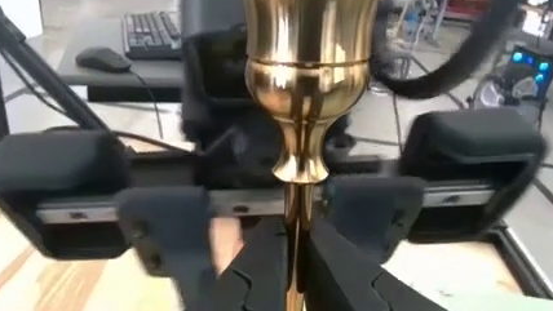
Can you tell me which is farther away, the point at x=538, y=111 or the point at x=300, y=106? point at x=538, y=111
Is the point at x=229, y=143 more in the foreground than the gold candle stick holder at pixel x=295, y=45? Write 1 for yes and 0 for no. 0
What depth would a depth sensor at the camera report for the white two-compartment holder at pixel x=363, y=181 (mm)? not in frame
